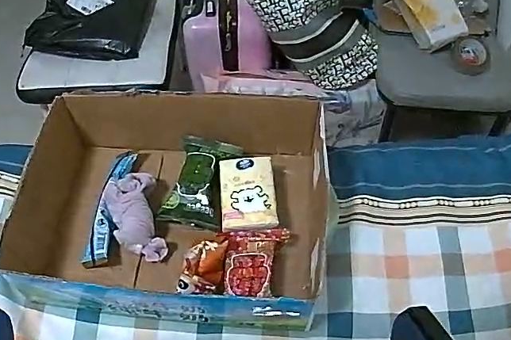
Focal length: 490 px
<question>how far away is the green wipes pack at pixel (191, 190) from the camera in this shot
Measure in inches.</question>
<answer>Somewhere near 23.1 in.</answer>
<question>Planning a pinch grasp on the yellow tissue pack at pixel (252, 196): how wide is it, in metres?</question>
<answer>Looks like 0.064 m.</answer>
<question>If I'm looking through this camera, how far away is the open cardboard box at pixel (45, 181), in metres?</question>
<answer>Approximately 0.590 m.</answer>
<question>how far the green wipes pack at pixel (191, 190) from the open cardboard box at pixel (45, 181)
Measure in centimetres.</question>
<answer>Estimated: 18.2 cm.</answer>
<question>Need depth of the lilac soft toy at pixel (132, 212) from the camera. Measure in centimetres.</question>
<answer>About 57.7 cm from the camera.</answer>
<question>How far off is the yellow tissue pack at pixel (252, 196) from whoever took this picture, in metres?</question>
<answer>0.563 m.</answer>
